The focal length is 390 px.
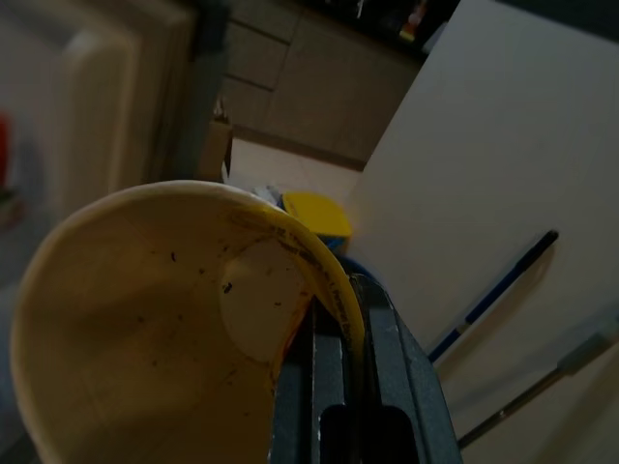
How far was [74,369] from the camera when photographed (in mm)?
105

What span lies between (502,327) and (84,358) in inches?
36.06

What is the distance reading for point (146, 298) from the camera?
125 mm

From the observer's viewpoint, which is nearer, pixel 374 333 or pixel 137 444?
pixel 374 333

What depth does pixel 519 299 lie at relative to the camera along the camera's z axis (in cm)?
83.9

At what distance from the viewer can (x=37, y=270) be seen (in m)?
0.091

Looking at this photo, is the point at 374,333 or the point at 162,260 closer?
the point at 374,333

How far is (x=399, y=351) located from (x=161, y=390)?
0.289 feet

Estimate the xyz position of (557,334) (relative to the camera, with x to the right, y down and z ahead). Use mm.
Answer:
(497, 212, 779)

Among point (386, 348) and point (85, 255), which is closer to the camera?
point (386, 348)

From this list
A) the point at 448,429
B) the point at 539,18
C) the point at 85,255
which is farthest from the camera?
the point at 539,18

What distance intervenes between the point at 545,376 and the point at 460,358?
20.6 centimetres

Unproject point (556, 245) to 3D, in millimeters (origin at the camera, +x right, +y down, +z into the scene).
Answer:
(508, 33, 799)

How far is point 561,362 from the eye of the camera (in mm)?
734

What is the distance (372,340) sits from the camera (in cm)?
7.2

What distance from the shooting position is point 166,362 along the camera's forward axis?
13.0cm

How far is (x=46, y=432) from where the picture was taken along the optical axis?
0.093 m

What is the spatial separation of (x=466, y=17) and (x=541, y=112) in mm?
355

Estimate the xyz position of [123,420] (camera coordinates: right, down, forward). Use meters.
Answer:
(-0.053, 0.054, 0.111)

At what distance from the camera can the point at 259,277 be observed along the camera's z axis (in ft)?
0.449

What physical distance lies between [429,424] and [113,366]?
0.095 metres

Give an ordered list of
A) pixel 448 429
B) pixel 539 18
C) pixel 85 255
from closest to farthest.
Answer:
pixel 448 429, pixel 85 255, pixel 539 18

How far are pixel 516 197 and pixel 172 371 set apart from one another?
2.958ft
